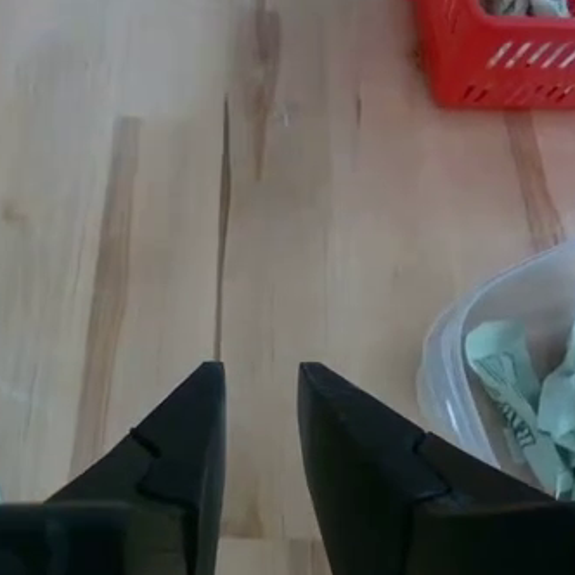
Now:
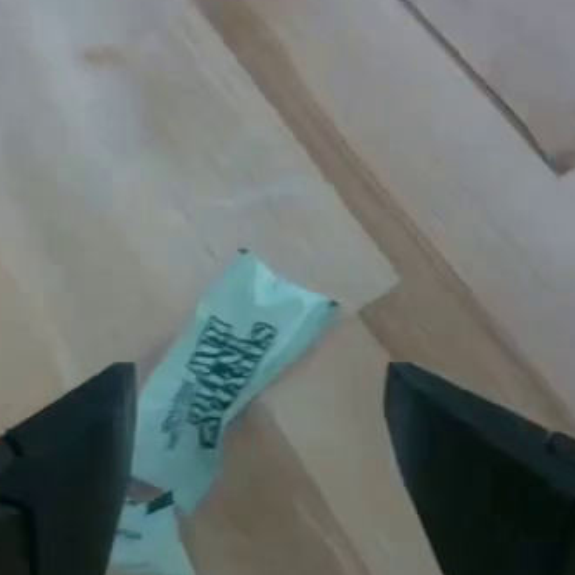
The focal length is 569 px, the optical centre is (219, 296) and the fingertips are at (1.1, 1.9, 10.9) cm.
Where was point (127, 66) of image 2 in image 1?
[26, 236]
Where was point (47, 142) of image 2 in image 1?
out of view
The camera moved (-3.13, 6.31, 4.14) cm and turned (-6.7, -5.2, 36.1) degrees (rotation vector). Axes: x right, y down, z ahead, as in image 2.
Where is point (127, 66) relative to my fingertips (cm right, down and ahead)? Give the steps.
In image 1: (26, 236)
Lens distortion: small
Corrected for the turn = (26, 236) rotated by (6.7, 5.2, -36.1) degrees = (60, 283)
Parallax in y = 283 - 66 = 217 px
Pixels from centre = 283 - 296 = -13 px
Depth = (focal length * move down - pixels from centre * move ahead) / parallax = (569 * 6.31 - (-13) * 4.14) / 217 = (3590.39 - (-53.82)) / 217 = 3644.21 / 217 = 16.8 cm
Right of the camera = (x - centre x) * depth / focal length = (127 - 219) * 16.8 / 569 = -2.7 cm
Down from the camera = (y - centre y) * depth / focal length = (66 - 296) * 16.8 / 569 = -6.8 cm
From the fingertips = (right, down, depth) - fingertips = (-2.7, -6.8, 16.8) - (1.1, 1.9, 10.9) = (-3.8, -8.7, 5.9) cm
Would the fingertips close on that exact spot? no
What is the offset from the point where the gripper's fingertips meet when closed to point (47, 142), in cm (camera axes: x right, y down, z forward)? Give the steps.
In image 1: out of view, so can't triangulate
Estimated depth ~ 16.6 cm
Right of the camera = (x - centre x) * depth / focal length = (47 - 219) * 16.6 / 569 = -5.0 cm
Down from the camera = (y - centre y) * depth / focal length = (142 - 296) * 16.6 / 569 = -4.5 cm
From the fingertips = (right, down, depth) - fingertips = (-5.0, -4.5, 16.6) - (1.1, 1.9, 10.9) = (-6.1, -6.4, 5.7) cm
Would the fingertips close on that exact spot? no
